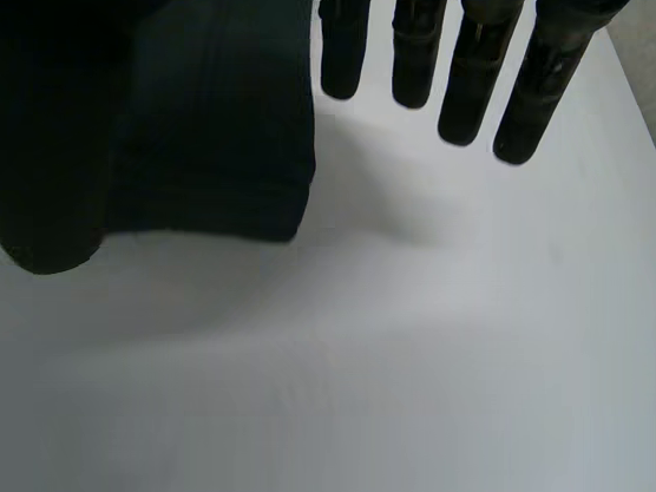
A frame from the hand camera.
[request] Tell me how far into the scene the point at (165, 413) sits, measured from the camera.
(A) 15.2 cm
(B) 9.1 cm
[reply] A
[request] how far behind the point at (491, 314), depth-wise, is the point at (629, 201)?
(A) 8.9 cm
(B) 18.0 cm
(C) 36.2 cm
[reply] B
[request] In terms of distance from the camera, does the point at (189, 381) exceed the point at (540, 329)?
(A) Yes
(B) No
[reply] B
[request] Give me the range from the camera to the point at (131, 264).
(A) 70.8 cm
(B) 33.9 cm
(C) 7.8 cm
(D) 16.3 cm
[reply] D
